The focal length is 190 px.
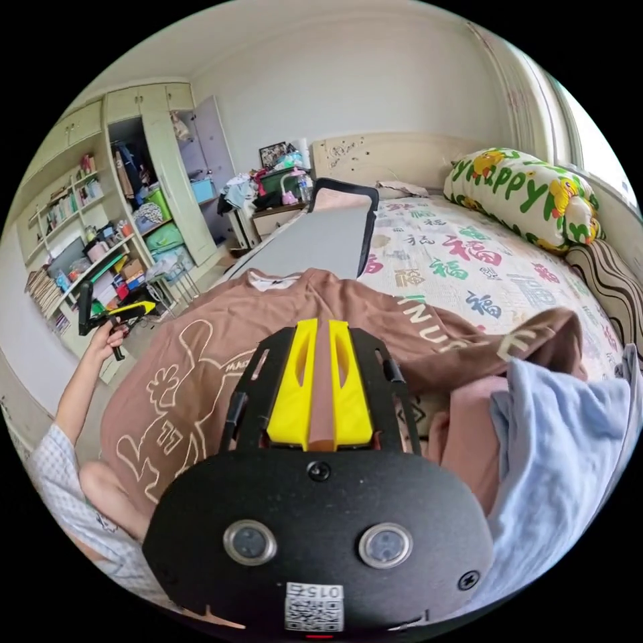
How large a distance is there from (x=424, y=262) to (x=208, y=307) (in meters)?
0.603

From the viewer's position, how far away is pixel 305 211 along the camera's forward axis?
47.65 inches

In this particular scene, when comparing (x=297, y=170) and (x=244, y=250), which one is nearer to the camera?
(x=297, y=170)

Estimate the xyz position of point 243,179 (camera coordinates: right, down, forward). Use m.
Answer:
(-0.778, -1.412, 1.410)

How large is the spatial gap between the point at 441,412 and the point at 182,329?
57.0 cm

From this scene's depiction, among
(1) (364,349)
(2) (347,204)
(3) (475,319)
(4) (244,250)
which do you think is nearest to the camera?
(1) (364,349)

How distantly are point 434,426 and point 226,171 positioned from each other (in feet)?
9.245

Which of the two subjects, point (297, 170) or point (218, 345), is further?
point (297, 170)

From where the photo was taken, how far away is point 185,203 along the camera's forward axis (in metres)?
1.505

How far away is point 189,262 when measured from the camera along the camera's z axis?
182.5 centimetres

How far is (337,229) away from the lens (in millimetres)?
763

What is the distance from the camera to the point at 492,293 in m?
0.327

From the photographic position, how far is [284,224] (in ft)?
3.428

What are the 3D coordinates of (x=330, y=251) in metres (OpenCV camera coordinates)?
(0.022, -0.242, 0.591)

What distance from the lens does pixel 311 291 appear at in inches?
16.49

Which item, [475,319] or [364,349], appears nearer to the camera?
[364,349]

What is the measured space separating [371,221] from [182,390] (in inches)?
37.15

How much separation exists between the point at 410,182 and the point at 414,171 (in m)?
0.110

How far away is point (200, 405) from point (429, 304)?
44.5 cm

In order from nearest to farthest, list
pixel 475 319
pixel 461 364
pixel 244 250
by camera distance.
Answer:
pixel 461 364
pixel 475 319
pixel 244 250

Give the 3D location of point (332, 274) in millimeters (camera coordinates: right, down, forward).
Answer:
(20, -119, 436)

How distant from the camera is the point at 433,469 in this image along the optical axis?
0.042 m

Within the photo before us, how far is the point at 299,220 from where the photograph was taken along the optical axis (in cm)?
106.0
